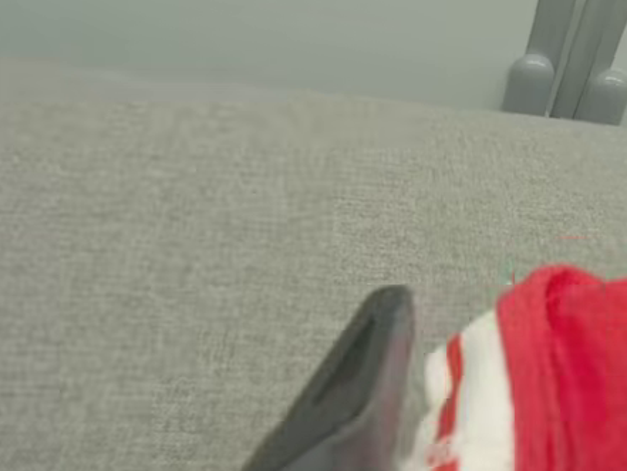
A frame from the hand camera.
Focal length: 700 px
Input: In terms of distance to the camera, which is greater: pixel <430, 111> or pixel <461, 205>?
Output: Pixel <430, 111>
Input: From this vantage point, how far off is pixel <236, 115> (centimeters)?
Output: 28.9cm
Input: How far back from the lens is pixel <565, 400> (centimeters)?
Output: 10.2cm
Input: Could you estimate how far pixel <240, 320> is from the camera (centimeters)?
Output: 20.4cm
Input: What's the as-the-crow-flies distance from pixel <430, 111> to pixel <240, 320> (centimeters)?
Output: 14.6cm
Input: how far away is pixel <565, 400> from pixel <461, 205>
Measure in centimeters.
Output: 14.9cm
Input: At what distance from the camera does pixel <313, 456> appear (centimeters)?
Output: 7.8cm
